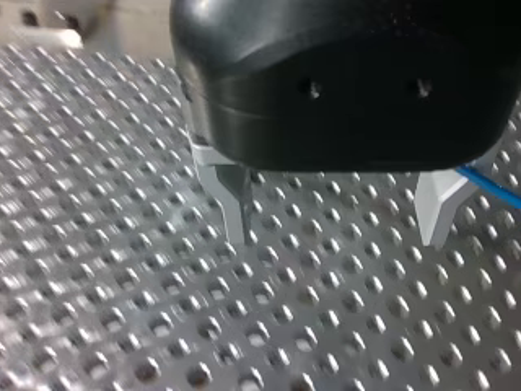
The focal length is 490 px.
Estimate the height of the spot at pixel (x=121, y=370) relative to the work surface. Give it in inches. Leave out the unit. 0.0
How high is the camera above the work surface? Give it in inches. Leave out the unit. 7.5
